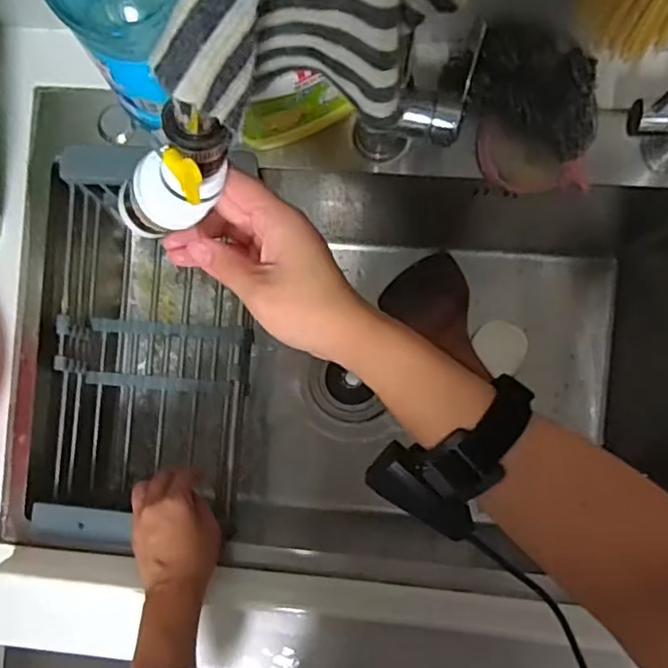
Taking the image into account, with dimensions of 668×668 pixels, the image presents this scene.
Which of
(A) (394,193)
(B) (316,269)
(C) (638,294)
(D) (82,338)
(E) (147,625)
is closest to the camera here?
(B) (316,269)

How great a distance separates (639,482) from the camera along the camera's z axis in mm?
323

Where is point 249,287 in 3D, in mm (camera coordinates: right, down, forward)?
(-49, -23, 341)

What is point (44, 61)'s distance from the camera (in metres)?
0.609

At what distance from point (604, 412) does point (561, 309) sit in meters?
0.133

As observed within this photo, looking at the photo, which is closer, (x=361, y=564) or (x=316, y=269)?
(x=316, y=269)

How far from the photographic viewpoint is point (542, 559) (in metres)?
0.336

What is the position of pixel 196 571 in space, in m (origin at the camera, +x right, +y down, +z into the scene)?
(-0.114, 0.196, 0.462)

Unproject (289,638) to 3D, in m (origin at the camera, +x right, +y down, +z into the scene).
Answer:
(-0.044, 0.292, 0.536)

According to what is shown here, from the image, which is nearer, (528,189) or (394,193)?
(528,189)

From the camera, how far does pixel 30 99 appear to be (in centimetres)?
59.8

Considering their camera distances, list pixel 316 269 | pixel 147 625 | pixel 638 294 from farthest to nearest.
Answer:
pixel 638 294, pixel 147 625, pixel 316 269

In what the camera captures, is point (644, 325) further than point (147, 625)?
Yes

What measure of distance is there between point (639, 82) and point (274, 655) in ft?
2.009

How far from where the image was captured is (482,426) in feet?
1.106

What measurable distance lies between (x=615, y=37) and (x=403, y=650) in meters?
0.532

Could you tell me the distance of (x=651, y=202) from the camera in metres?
0.750

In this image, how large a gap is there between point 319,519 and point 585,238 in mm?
468

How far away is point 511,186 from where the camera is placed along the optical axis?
59.7 cm

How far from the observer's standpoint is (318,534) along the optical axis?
0.770 meters

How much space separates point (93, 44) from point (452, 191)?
43.8cm

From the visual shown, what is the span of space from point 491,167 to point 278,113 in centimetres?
20.0

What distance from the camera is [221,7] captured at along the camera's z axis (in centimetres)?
25.3
